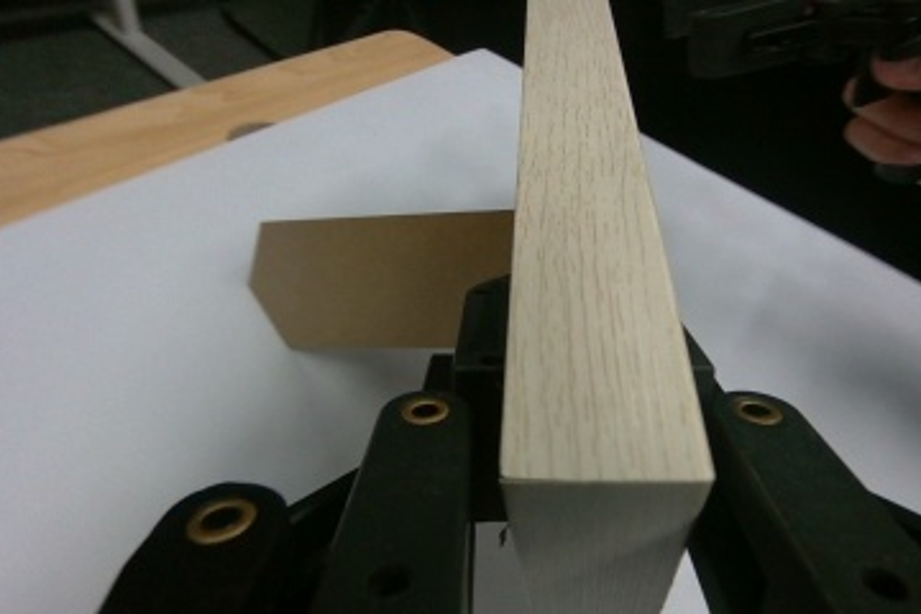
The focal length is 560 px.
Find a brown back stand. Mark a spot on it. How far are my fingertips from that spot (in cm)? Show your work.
Where the fingertips would meet: pixel (557, 339), depth ≈ 11.2 cm
Brown back stand: pixel (377, 272), depth ≈ 23.8 cm
Forward = object depth - fingertip depth = 23.8 - 11.2 = 12.6 cm
Right of the fingertips ≈ -6.5 cm
Down from the fingertips ≈ -2.1 cm
Total distance = sqrt(forward^2 + right^2 + down^2) = sqrt(12.6^2 + (-6.5)^2 + (-2.1)^2) = 14.3 cm
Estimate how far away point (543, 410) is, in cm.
6.5
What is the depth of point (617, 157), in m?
0.10
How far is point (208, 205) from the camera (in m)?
0.32
